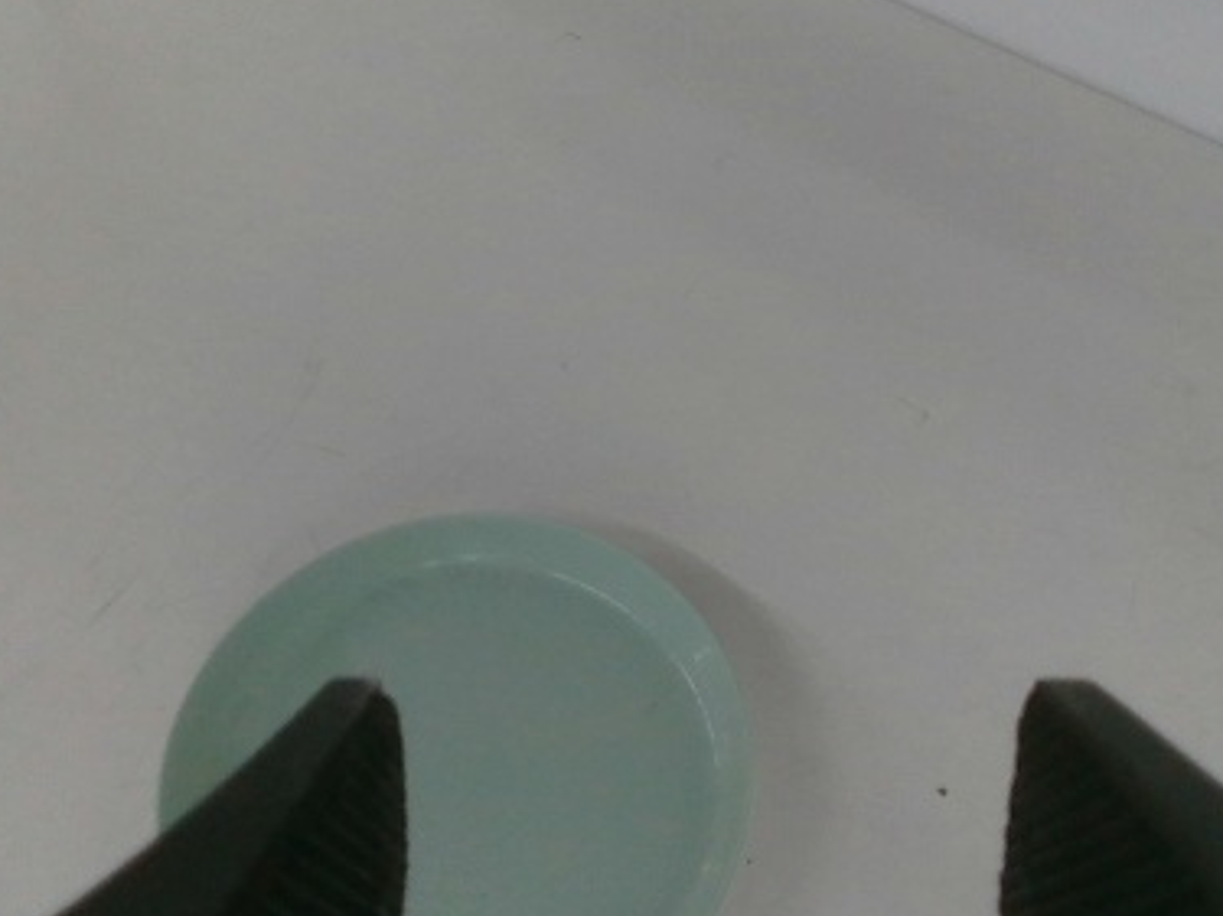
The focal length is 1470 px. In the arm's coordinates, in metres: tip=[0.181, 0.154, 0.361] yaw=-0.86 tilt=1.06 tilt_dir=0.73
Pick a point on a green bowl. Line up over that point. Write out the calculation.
Green bowl: pixel (543, 656)
Going straight down, the gripper lands: below the image
Offset right in the image ≈ -0.054 m
Offset up in the image ≈ 0.207 m
Image right, in the arm's axes = (cos(yaw), sin(yaw)) = (cos(-0.86), sin(-0.86)) = (0.652, -0.758)
Image up, in the arm's axes = (-sin(yaw), cos(yaw)) = (0.758, 0.652)
Move = offset right · image right + offset up · image up = -0.054 · (0.652, -0.758) + 0.207 · (0.758, 0.652) = (0.122, 0.176) m
New position = tip + move = (0.181, 0.154) + (0.122, 0.176) = (0.303, 0.330) m
Distance to move = √(0.122² + 0.176²) = 0.214 m
Lined up already (within 0.02 m)? 0.214 ≥ 0.02, so no
